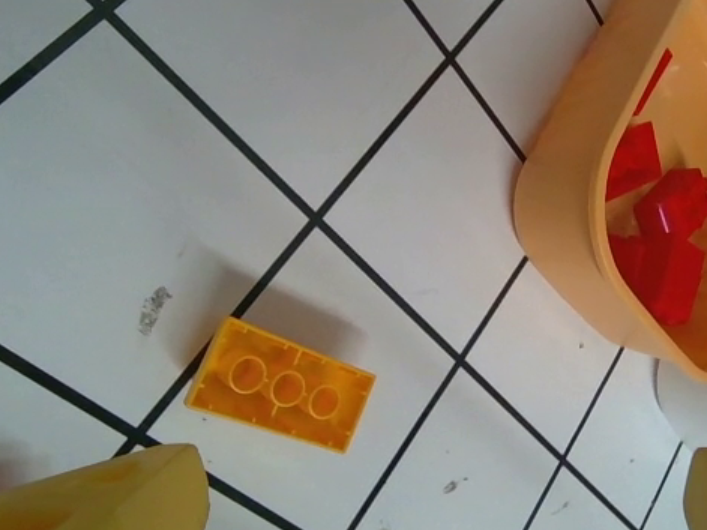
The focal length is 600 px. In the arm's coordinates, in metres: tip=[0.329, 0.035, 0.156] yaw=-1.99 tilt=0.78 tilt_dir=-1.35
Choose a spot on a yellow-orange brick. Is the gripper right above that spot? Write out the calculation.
Yellow-orange brick: at (278, 382)
Going straight down, the gripper lands at: (203, 355)
Offset right in the picture ≈ 0.025 m
Offset up in the picture ≈ -0.013 m
Picture right, in the arm's axes = (cos(yaw), sin(yaw)) = (cos(-1.99), sin(-1.99)) = (-0.407, -0.913)
Picture up, in the arm's axes = (-sin(yaw), cos(yaw)) = (0.913, -0.407)
Move = offset right * picture right + offset up * picture up = 0.025 * (-0.407, -0.913) + (-0.013) * (0.913, -0.407) = (-0.022, -0.018) m
New position = tip + move = (0.329, 0.035) + (-0.022, -0.018) = (0.307, 0.017) m
Distance to move = sqrt((-0.022)^2 + (-0.018)^2) = 0.028 m
Lined up (within 0.02 m)? 0.028 >= 0.02, so no
